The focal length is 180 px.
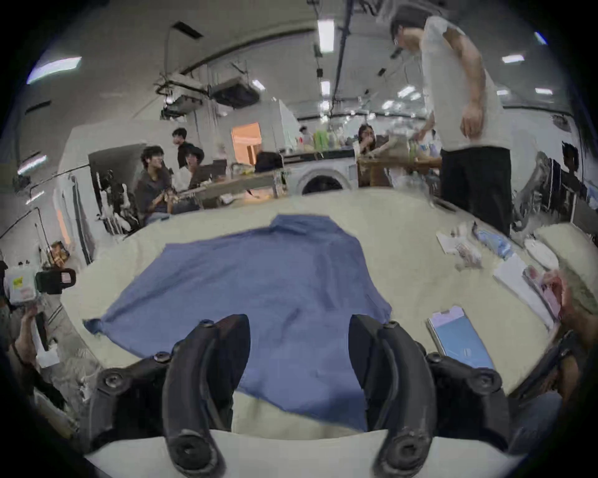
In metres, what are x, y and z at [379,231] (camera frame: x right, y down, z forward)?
(0.239, -0.025, 0.494)

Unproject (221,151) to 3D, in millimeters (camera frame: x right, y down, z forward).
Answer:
(-2798, -3209, 5537)

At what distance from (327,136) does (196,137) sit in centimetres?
596.7

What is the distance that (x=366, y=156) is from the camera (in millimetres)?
1234

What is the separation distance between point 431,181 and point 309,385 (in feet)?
4.68

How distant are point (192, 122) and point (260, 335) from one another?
712.7 centimetres

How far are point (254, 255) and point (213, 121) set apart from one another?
266.40 inches

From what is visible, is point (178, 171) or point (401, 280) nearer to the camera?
point (401, 280)

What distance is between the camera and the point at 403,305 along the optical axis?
0.24m

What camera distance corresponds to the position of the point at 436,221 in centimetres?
49.3

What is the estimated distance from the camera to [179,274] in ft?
1.31

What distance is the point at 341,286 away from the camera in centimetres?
30.2

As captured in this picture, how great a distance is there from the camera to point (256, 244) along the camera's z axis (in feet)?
1.59

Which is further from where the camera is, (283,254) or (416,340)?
(283,254)

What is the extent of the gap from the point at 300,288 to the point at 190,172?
2.11 m

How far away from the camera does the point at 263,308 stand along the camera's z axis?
10.98 inches

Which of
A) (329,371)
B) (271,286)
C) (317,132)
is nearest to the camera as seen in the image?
(329,371)

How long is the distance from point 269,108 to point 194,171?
220.17 inches

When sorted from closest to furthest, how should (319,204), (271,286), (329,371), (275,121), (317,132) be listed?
(329,371) < (271,286) < (319,204) < (317,132) < (275,121)

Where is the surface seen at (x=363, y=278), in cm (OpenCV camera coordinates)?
(12.0, 7.2, 30.9)

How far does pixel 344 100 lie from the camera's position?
596.5 cm

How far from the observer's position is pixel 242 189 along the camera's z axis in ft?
4.50

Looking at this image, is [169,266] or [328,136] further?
[328,136]
